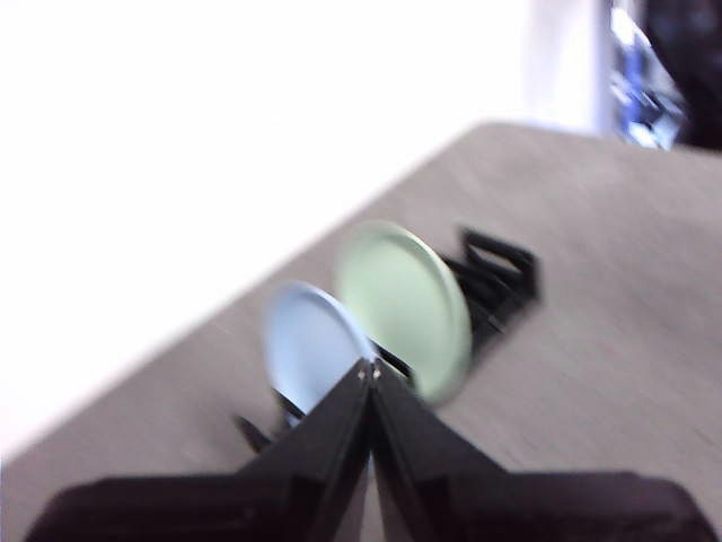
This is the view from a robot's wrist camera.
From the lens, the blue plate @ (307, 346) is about 58 cm away.
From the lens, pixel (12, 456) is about 71 cm away.
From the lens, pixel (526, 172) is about 93 cm away.
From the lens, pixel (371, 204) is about 98 cm away.
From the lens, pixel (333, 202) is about 96 cm away.
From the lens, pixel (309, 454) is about 8 cm away.
